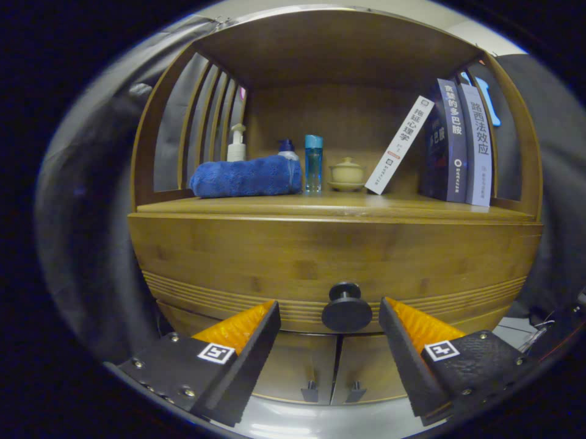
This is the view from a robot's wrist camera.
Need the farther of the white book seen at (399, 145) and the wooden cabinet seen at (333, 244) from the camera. The white book is further.
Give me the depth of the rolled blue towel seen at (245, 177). 27.5 cm, roughly.
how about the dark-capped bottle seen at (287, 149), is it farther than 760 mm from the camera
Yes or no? No.
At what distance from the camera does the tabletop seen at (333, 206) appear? I'd say 16.3 cm.
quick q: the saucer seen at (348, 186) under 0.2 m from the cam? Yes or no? No.
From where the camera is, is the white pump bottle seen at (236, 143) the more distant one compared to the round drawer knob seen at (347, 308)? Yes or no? Yes.
